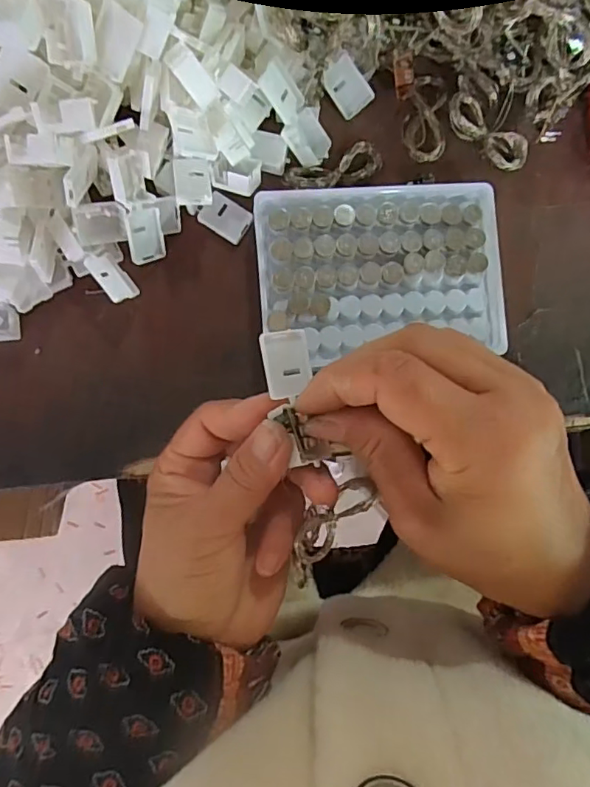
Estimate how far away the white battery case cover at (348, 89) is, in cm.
29.2
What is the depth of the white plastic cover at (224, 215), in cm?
29.7
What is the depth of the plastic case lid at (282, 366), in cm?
21.5
